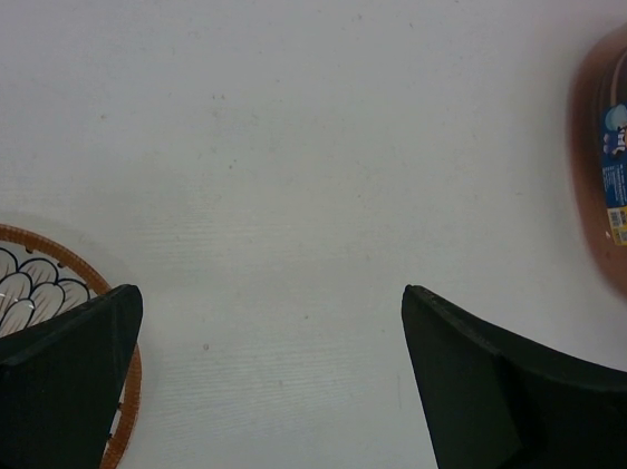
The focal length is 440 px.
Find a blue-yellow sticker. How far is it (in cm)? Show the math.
Position in the image: (623, 118)
Edge pixels: (621, 104), (621, 244)
Apparent size = 244 - 104 = 140 px
Real size ≈ 14.0 cm
Distance = focal length * real size / apparent size = 440 * 14.0 / 140 = 44.0 cm
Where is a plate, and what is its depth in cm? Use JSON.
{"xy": [0, 279], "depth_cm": 26.9}
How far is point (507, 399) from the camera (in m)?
0.080
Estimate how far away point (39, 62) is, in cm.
30.3
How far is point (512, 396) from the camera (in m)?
0.078
